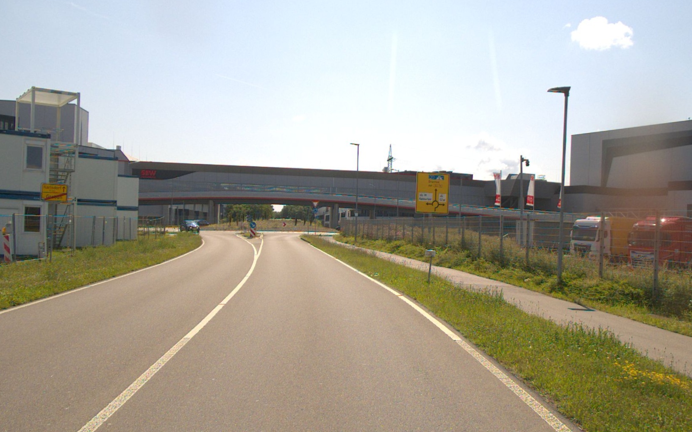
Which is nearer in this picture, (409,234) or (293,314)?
(293,314)

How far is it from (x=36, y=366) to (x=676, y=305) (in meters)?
12.2

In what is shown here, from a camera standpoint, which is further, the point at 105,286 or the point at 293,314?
the point at 105,286

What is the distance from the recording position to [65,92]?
37516mm

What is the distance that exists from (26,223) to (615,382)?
102ft

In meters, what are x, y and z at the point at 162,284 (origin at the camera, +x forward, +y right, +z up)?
(17.44, -4.68, -1.67)

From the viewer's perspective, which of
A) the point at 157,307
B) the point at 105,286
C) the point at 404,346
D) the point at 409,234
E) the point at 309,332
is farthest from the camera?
the point at 409,234

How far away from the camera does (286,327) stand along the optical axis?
1023 cm

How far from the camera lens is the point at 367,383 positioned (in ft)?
22.3

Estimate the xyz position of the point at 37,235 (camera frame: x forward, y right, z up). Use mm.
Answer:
(32300, -14513, -890)

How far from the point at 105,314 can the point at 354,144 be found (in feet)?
152

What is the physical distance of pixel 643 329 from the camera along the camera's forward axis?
11383 mm

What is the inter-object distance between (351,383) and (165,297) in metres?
8.62

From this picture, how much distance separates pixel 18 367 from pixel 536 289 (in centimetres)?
1436

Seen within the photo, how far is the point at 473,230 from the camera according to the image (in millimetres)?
28341

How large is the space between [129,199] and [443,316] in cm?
5367

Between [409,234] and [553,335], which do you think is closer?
[553,335]

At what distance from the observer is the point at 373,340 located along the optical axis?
9.04 m

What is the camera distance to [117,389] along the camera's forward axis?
6.34 m

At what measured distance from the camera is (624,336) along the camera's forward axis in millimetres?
10289

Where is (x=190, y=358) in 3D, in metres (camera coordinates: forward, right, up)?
(7.75, -1.77, -1.54)

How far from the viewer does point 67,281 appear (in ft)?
53.1

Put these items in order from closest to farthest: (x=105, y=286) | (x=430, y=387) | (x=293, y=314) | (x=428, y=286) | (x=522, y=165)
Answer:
1. (x=430, y=387)
2. (x=293, y=314)
3. (x=428, y=286)
4. (x=105, y=286)
5. (x=522, y=165)
